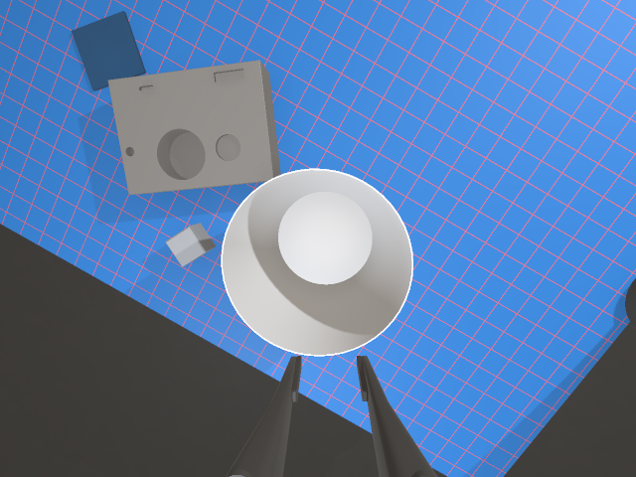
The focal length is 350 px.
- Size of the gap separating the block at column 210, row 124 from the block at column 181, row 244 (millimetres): 40 mm
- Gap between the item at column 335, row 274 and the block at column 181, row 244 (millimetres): 64 mm
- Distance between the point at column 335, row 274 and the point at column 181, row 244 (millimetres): 177 mm
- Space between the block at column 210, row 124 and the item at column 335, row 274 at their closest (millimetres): 16 mm
